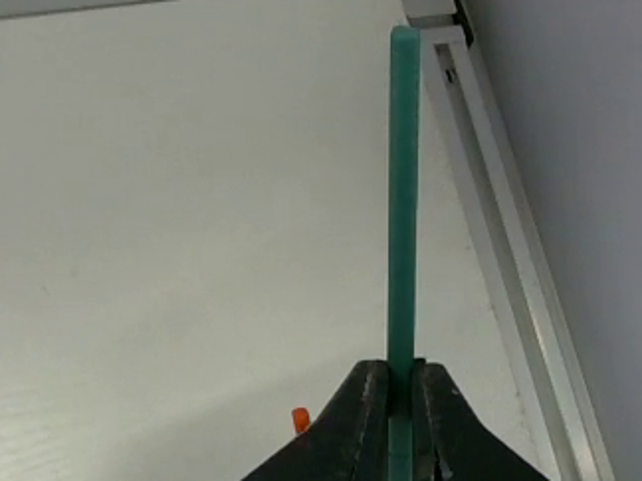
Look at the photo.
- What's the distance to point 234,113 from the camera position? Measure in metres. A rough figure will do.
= 0.39
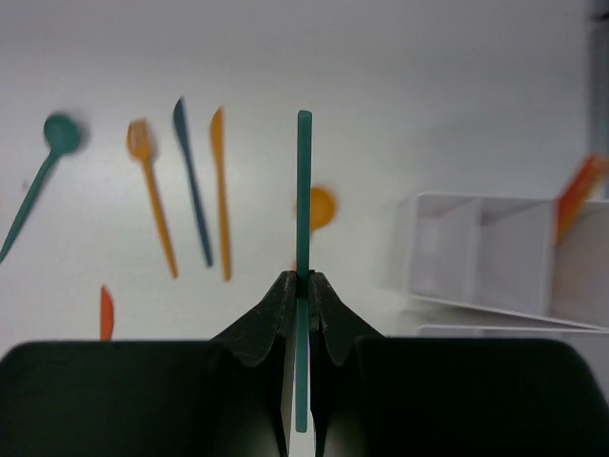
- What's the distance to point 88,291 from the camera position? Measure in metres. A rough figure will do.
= 0.39
